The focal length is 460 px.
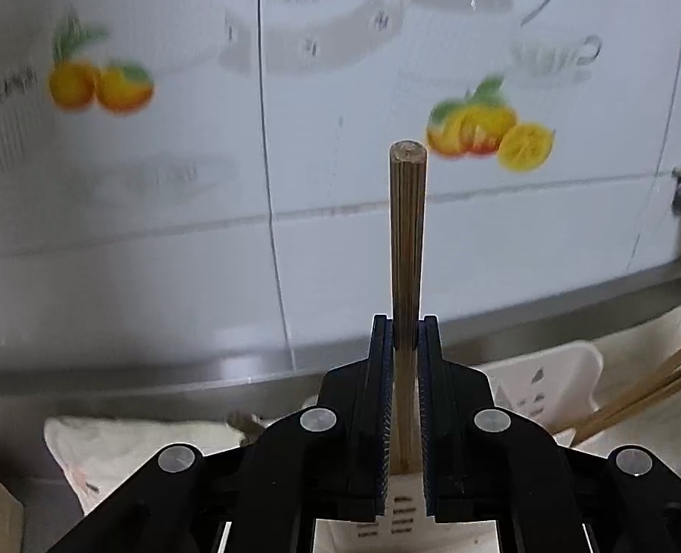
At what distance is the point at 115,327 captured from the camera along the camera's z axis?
0.30 m

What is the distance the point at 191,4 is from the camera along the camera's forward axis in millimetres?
198

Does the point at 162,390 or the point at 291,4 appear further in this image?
the point at 162,390

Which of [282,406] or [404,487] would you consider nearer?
[404,487]

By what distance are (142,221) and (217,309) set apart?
0.268 feet

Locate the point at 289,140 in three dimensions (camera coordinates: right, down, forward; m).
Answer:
(-0.030, -0.077, 0.255)

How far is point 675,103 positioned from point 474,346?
0.27 m

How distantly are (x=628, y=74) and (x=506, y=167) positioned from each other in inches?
4.97

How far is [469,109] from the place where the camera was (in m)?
0.26

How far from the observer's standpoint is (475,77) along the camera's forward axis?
0.25 metres

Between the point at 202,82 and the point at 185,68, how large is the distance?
0.01 meters

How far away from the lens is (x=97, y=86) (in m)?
0.21

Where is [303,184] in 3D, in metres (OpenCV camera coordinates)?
(-0.023, -0.055, 0.272)

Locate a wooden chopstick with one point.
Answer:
(406, 240)

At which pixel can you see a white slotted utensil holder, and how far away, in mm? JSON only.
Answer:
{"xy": [559, 377], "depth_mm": 297}

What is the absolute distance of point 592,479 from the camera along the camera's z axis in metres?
0.07

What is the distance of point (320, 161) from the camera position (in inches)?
10.46

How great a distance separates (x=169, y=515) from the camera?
57mm
